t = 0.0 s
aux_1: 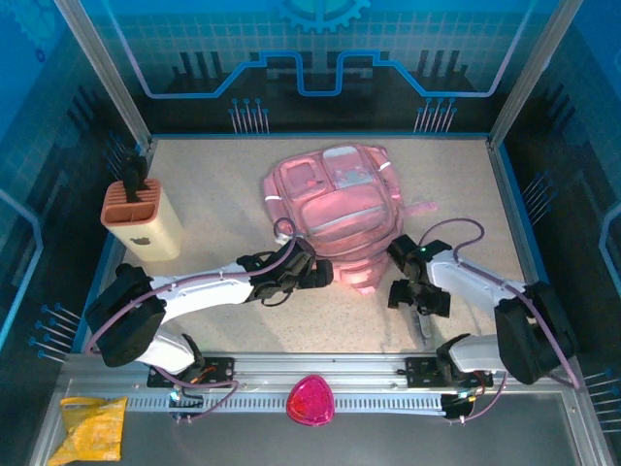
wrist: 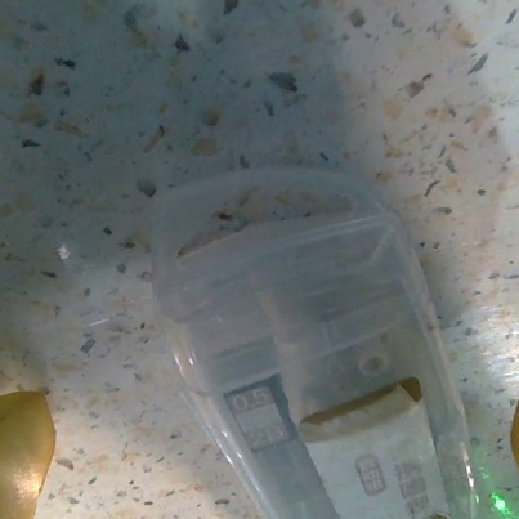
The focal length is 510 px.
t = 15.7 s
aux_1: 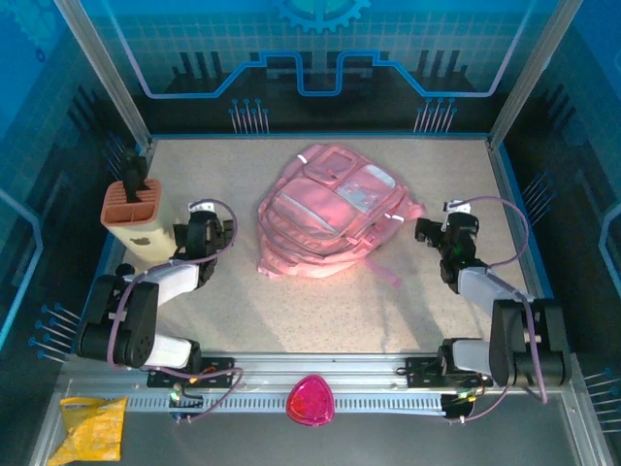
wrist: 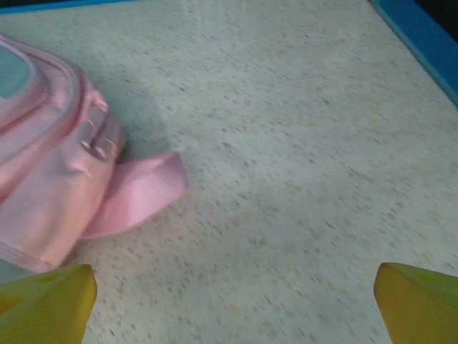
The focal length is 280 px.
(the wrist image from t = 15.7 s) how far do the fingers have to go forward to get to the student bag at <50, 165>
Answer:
7.5 cm
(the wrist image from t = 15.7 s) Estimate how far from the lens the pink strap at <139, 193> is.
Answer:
18.3 cm
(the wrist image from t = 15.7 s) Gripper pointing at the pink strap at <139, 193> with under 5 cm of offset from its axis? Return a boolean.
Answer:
false
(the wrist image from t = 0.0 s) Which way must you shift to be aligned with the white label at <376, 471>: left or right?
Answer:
right
